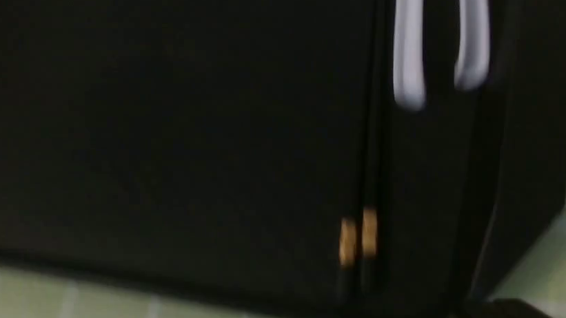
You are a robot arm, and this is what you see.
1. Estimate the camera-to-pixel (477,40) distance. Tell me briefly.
13.8 inches.
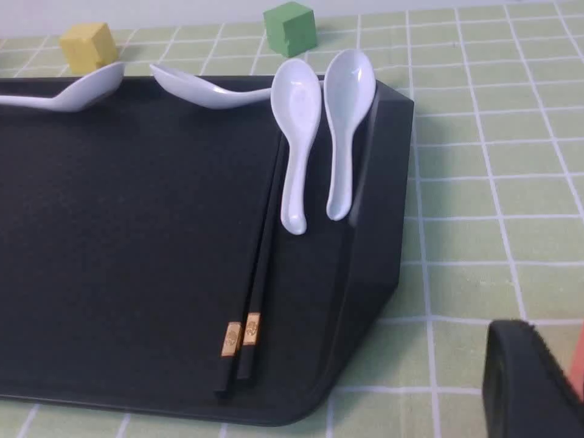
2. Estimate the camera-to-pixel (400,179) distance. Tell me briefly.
13.1 inches.
